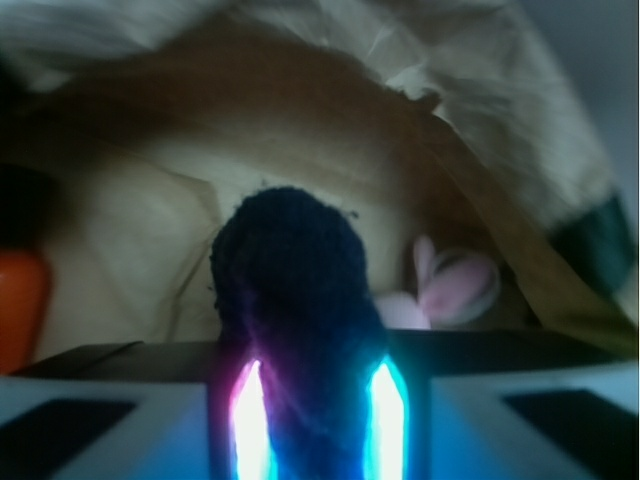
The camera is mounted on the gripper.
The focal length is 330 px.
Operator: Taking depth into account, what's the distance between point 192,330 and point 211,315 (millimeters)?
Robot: 11 mm
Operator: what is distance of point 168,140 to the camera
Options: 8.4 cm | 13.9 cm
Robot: 13.9 cm
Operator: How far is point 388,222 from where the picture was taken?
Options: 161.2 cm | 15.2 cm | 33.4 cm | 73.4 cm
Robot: 15.2 cm
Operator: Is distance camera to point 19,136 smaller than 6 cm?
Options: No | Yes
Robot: No
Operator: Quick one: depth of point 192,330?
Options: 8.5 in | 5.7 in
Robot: 5.7 in
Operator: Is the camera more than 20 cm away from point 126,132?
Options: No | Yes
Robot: No
